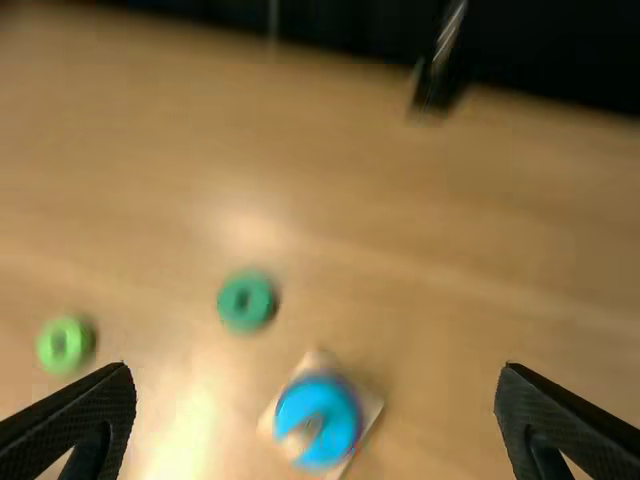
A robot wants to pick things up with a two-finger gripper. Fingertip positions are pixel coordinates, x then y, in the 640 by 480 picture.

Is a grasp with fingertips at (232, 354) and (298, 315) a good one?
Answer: No

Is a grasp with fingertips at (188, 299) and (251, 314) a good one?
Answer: No

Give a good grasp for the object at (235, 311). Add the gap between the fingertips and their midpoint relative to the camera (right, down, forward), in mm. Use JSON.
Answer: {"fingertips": [[205, 306], [286, 300]], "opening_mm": 89, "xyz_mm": [-74, 67, 423]}

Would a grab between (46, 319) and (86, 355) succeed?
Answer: No

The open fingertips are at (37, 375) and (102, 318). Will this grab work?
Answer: Yes

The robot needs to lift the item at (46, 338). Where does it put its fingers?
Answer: [[56, 381], [79, 314]]

